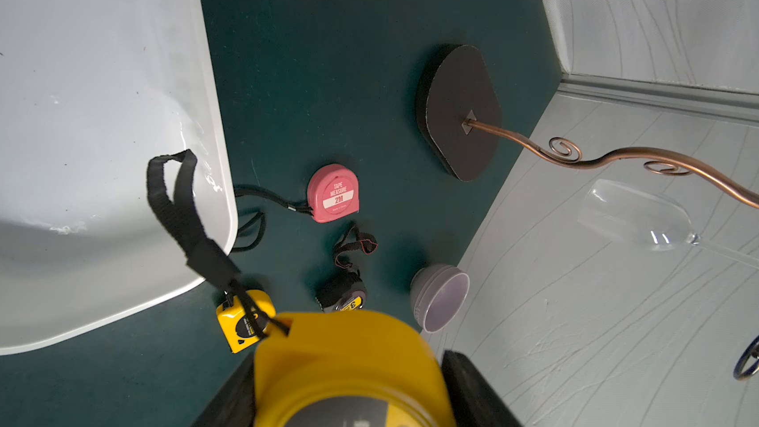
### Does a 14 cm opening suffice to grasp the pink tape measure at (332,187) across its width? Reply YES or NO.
YES.

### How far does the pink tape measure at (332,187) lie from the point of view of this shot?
31.6 cm.

